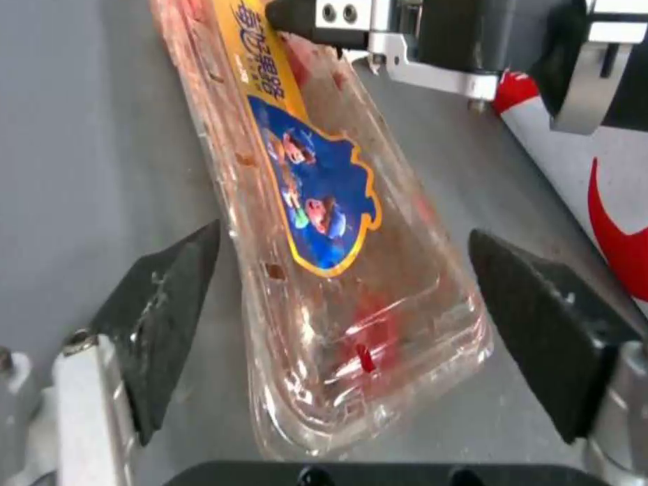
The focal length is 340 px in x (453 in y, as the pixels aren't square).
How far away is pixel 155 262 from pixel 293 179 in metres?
0.06

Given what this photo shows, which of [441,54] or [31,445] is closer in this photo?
[31,445]

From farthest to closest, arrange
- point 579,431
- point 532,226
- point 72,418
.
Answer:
point 532,226 → point 579,431 → point 72,418

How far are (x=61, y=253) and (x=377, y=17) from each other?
0.13 metres

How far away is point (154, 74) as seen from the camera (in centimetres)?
16.8

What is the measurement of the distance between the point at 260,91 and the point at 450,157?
6.77 inches

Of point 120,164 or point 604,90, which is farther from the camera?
point 120,164

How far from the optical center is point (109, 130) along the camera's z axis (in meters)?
0.14

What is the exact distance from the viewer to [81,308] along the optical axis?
0.11 m

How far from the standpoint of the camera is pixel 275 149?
137mm

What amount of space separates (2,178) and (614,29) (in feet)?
0.65

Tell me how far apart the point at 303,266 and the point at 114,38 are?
0.445 feet

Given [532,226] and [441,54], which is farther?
[532,226]

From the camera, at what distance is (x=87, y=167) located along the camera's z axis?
0.425ft

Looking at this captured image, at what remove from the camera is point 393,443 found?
133mm

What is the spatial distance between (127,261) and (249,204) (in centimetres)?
4.6

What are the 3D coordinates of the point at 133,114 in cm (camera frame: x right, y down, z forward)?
(-8.6, -4.4, 15.1)

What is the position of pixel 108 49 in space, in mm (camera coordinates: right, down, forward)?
(-105, -71, 162)

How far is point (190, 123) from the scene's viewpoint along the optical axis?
6.42 inches

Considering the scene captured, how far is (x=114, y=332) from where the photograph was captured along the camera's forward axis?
0.08m

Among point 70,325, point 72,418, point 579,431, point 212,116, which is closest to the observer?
point 72,418

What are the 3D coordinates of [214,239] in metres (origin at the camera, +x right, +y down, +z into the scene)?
(-0.040, -0.001, 0.123)

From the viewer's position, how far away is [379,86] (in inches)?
10.50
